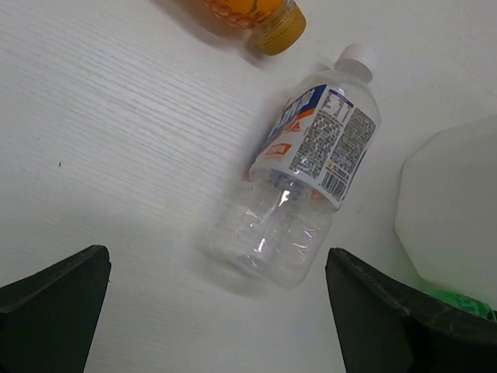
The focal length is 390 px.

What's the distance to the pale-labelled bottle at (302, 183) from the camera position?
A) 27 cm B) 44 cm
A) 27 cm
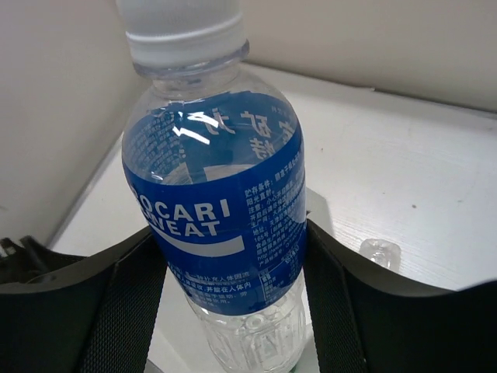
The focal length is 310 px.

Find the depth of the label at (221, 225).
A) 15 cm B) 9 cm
B) 9 cm
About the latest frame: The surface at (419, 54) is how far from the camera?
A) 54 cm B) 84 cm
A) 54 cm
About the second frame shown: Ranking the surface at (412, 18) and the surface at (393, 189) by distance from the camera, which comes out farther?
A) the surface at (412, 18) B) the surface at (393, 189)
B) the surface at (393, 189)
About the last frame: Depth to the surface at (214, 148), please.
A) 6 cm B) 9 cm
B) 9 cm
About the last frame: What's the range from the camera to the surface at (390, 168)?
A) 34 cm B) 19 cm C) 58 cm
C) 58 cm
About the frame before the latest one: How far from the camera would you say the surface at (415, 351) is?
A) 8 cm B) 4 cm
A) 8 cm
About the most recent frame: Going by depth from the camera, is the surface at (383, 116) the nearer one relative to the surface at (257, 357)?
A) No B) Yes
A) No
